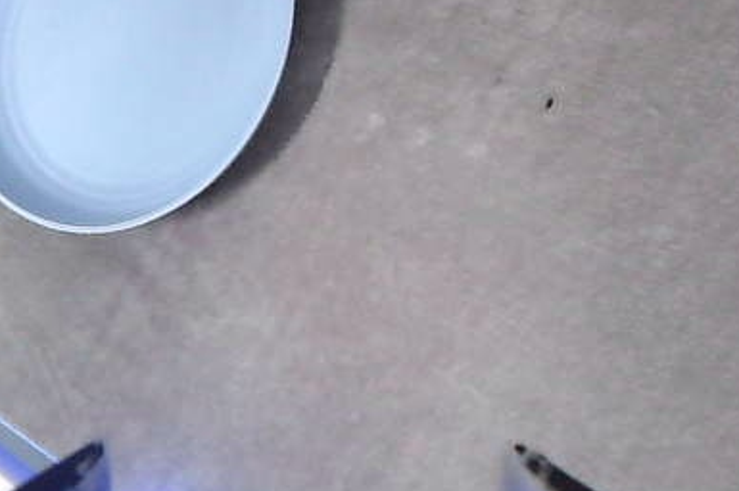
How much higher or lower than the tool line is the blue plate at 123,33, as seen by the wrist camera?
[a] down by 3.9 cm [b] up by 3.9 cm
b
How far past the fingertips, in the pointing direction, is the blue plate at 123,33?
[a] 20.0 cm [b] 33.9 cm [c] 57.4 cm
b
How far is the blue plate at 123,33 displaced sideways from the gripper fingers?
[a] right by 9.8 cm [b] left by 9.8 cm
b
